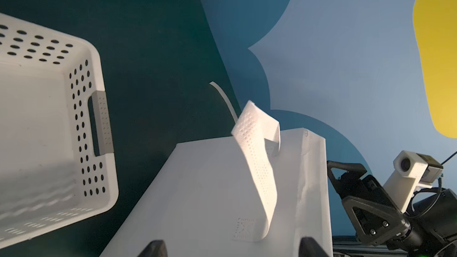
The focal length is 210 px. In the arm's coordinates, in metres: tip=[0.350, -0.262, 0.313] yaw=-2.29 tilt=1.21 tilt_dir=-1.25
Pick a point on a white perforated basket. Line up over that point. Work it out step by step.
White perforated basket: at (25, 179)
Where the gripper would land: (35, 234)
Gap right in the image ≈ -0.029 m
Gap up in the image ≈ 0.056 m
Image right, in the arm's axes = (cos(yaw), sin(yaw)) = (cos(-2.29), sin(-2.29)) = (-0.659, -0.752)
Image up, in the arm's axes = (-sin(yaw), cos(yaw)) = (0.752, -0.659)
Move = gap right × image right + gap up × image up = -0.029 × (-0.659, -0.752) + 0.056 × (0.752, -0.659) = (0.061, -0.015) m
Goal = tip + move = (0.350, -0.262) + (0.061, -0.015) = (0.411, -0.277) m
Distance to move = √(0.061² + (-0.015)²) = 0.063 m
Lined up to begin with (within 0.02 m)? 0.063 ≥ 0.02, so no
